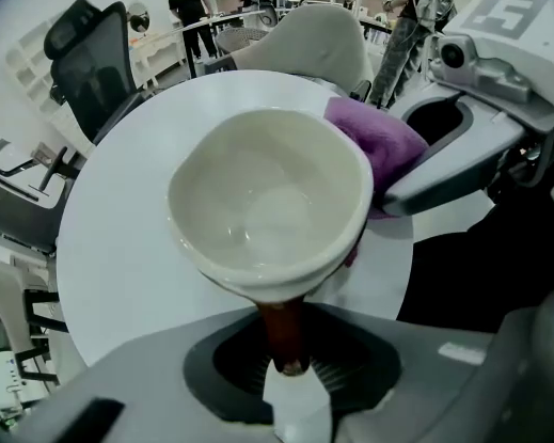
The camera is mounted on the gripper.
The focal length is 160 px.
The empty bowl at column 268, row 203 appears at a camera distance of 12 centimetres.
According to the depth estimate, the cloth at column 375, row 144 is 8 centimetres from the camera.
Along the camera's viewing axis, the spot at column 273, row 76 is 21 centimetres out.
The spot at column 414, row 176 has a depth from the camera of 7 centimetres.
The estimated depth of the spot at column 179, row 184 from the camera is 10 centimetres.
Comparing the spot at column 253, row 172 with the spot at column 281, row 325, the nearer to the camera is the spot at column 281, row 325.
